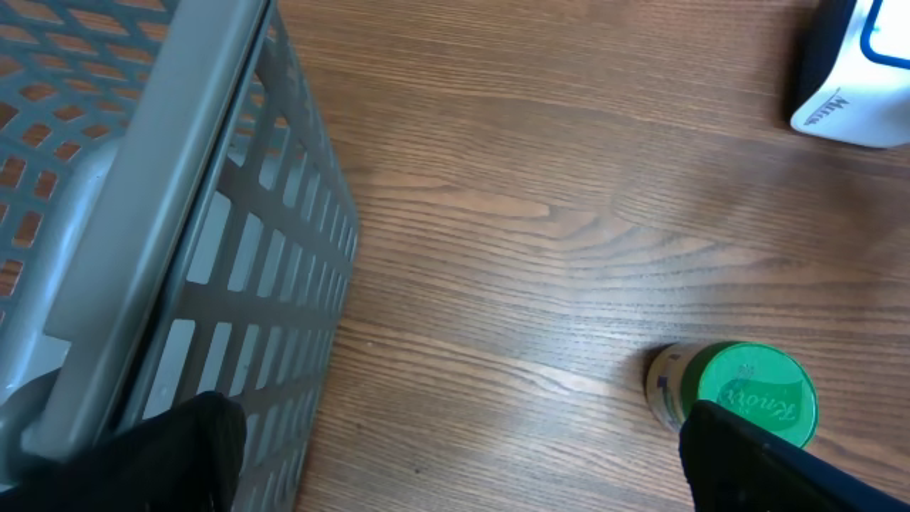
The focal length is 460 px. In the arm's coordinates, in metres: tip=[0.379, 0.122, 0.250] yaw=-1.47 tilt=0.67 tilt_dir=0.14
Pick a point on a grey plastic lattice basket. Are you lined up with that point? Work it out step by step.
Grey plastic lattice basket: pixel (178, 225)
Going straight down, the gripper lands at: (466, 375)
Gap right in the image ≈ -0.051 m
Gap up in the image ≈ 0.036 m
Image right, in the arm's axes = (cos(yaw), sin(yaw)) = (cos(-1.47), sin(-1.47)) = (0.101, -0.995)
Image up, in the arm's axes = (-sin(yaw), cos(yaw)) = (0.995, 0.101)
Move = gap right · image right + gap up · image up = -0.051 · (0.101, -0.995) + 0.036 · (0.995, 0.101) = (0.031, 0.054) m
Goal = tip + move = (0.379, 0.122) + (0.031, 0.054) = (0.410, 0.176) m
Length of the move = √(0.031² + 0.054²) = 0.062 m
Lined up (within 0.02 m)? 0.062 ≥ 0.02, so no
